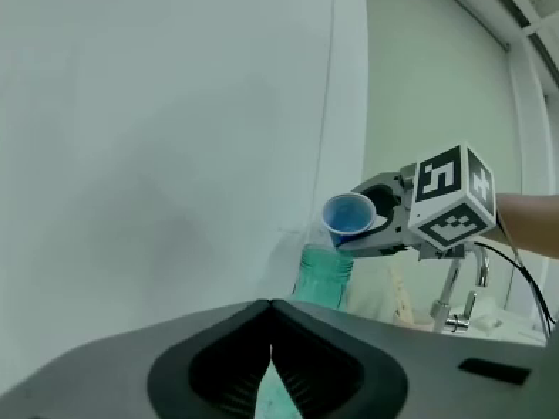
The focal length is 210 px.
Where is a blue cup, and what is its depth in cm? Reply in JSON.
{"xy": [347, 213], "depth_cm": 31.1}
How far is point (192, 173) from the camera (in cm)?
33.8
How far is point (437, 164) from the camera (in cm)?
18.4
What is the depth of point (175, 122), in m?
0.333
